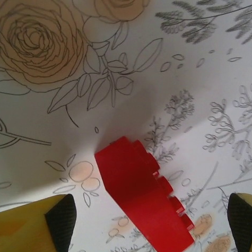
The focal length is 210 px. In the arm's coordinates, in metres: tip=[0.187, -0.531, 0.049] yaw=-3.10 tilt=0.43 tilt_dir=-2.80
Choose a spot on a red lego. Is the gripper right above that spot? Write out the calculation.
Red lego: at (143, 196)
Spot straight below the gripper: (151, 203)
Gap right in the picture ~ -0.004 m
Gap up in the picture ~ 0.006 m
Picture right, in the arm's axes = (cos(yaw), sin(yaw)) = (cos(-3.10), sin(-3.10)) = (-0.999, -0.042)
Picture up, in the arm's axes = (-sin(yaw), cos(yaw)) = (0.042, -0.999)
Move = gap right * picture right + gap up * picture up = -0.004 * (-0.999, -0.042) + 0.006 * (0.042, -0.999) = (0.004, -0.006) m
New position = tip + move = (0.187, -0.531) + (0.004, -0.006) = (0.191, -0.537) m
Distance to move = sqrt(0.004**2 + (-0.006)**2) = 0.007 m
Lined up (within 0.02 m)? 0.007 < 0.02, so yes
